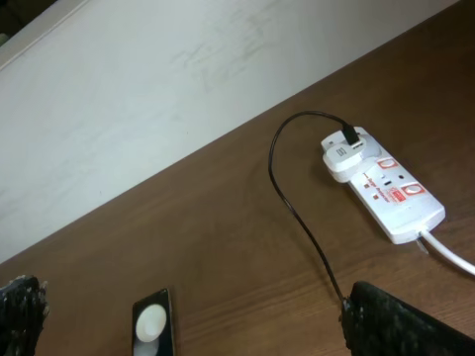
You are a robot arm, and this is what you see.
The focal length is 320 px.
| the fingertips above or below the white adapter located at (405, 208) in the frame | below |
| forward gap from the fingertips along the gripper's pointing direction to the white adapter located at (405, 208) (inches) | 10.1 |
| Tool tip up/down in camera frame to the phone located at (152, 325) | down |
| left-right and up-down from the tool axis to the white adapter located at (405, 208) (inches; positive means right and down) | 9.6, 4.7 |
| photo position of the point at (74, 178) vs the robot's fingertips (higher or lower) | higher |
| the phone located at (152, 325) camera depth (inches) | 18.8 |
